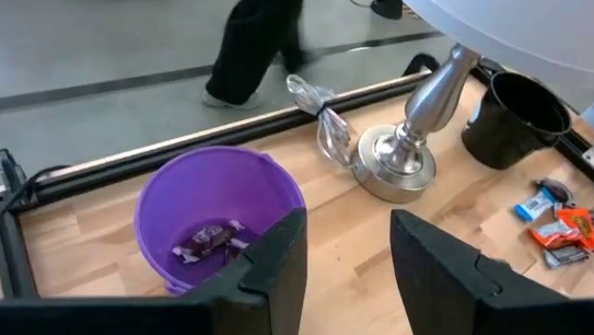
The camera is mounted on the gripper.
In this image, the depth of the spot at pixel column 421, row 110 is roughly 43.2 centimetres.
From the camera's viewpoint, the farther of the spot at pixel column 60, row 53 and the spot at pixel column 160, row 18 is the spot at pixel column 160, row 18.
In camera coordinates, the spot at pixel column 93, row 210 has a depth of 41.2 centimetres.
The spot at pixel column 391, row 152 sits 50.6 centimetres from the camera.
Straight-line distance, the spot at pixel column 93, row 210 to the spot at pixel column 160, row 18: 197.4 centimetres.
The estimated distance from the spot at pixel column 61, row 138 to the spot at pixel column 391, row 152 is 142.3 centimetres.
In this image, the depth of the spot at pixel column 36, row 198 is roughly 38.6 centimetres.
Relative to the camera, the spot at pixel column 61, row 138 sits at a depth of 144.5 centimetres.
